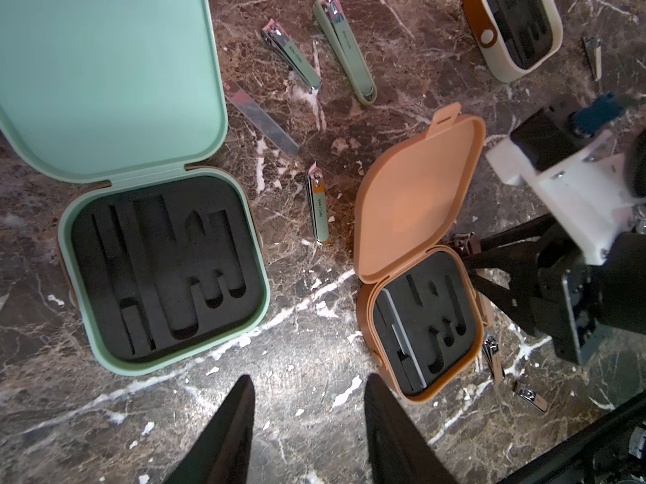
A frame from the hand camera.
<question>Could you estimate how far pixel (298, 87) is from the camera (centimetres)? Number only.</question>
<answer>21.8</answer>
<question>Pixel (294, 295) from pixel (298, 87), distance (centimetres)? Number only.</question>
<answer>15.8</answer>
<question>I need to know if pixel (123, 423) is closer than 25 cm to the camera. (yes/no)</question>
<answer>Yes</answer>
